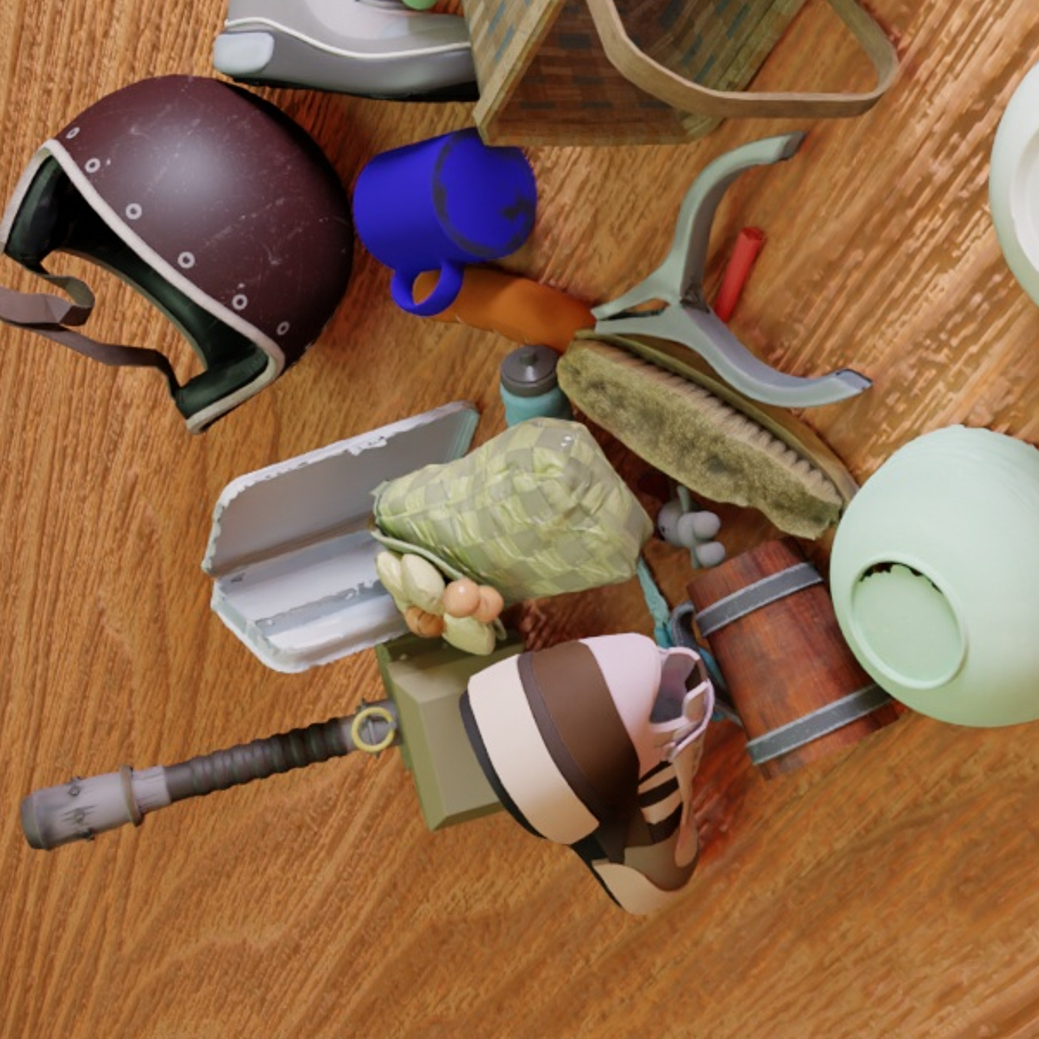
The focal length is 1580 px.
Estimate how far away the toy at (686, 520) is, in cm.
90.5
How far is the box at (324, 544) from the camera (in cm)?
101.4
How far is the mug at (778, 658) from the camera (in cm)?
86.8
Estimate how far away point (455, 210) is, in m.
0.928
